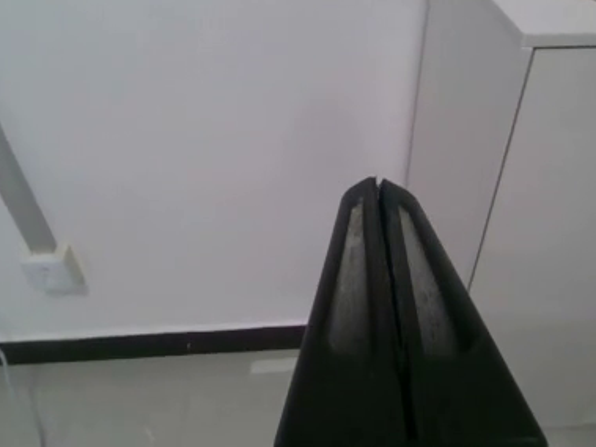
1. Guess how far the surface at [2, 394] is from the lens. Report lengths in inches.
Roughly 32.9 inches.
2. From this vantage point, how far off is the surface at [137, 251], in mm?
Roughly 725 millimetres.
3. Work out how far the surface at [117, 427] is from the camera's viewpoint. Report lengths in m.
Roughly 0.802 metres.
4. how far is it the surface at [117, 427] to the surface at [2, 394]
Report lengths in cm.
Roughly 19.5 centimetres.
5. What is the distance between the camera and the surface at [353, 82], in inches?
Roughly 22.8 inches.
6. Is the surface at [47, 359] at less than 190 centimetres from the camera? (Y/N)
Y.
